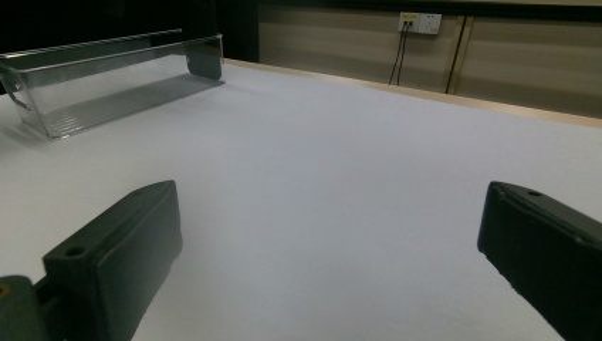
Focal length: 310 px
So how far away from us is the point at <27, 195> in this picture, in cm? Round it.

Around 25 centimeters.

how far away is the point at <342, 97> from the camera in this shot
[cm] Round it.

Around 43 centimeters.

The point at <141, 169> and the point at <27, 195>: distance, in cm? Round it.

Around 9 centimeters.

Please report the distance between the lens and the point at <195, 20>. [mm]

Around 460 millimeters.

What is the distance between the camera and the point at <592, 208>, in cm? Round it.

Around 23 centimeters.

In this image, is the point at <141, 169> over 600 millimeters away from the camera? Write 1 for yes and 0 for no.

0

